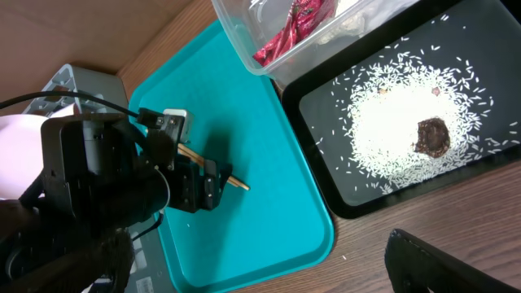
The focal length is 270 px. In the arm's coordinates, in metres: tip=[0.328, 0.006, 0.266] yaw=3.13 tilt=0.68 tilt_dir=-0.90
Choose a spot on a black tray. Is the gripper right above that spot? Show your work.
Black tray: at (348, 206)
Going straight down, the gripper lands at: (356, 189)
Error right in the image ≈ -0.010 m
Error up in the image ≈ -0.022 m
Image right, in the arm's axes = (cos(yaw), sin(yaw)) = (cos(3.13), sin(3.13)) = (-1.000, 0.012)
Image up, in the arm's axes = (-sin(yaw), cos(yaw)) = (-0.012, -1.000)
Move = error right × image right + error up × image up = -0.010 × (-1.000, 0.012) + (-0.022) × (-0.012, -1.000) = (0.010, 0.022) m
Goal = tip + move = (0.328, 0.006) + (0.010, 0.022) = (0.338, 0.028) m
Distance to move = √(0.010² + 0.022²) = 0.024 m
Lined up (within 0.02 m)? 0.024 ≥ 0.02, so no
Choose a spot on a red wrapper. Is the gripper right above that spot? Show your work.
Red wrapper: at (301, 21)
Going straight down, the gripper lands at: (356, 189)
Error right in the image ≈ -0.051 m
Error up in the image ≈ 0.205 m
Image right, in the arm's axes = (cos(yaw), sin(yaw)) = (cos(3.13), sin(3.13)) = (-1.000, 0.012)
Image up, in the arm's axes = (-sin(yaw), cos(yaw)) = (-0.012, -1.000)
Move = error right × image right + error up × image up = -0.051 × (-1.000, 0.012) + 0.205 × (-0.012, -1.000) = (0.049, -0.206) m
Goal = tip + move = (0.328, 0.006) + (0.049, -0.206) = (0.377, -0.200) m
Distance to move = √(0.049² + (-0.206)²) = 0.212 m
Lined up (within 0.02 m)? 0.212 ≥ 0.02, so no
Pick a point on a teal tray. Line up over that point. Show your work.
Teal tray: at (236, 245)
Going straight down, the gripper lands at: (356, 189)
Error right in the image ≈ -0.179 m
Error up in the image ≈ -0.095 m
Image right, in the arm's axes = (cos(yaw), sin(yaw)) = (cos(3.13), sin(3.13)) = (-1.000, 0.012)
Image up, in the arm's axes = (-sin(yaw), cos(yaw)) = (-0.012, -1.000)
Move = error right × image right + error up × image up = -0.179 × (-1.000, 0.012) + (-0.095) × (-0.012, -1.000) = (0.180, 0.093) m
Goal = tip + move = (0.328, 0.006) + (0.180, 0.093) = (0.508, 0.099) m
Distance to move = √(0.180² + 0.093²) = 0.203 m
Already lined up (within 0.02 m)? 0.203 ≥ 0.02, so no
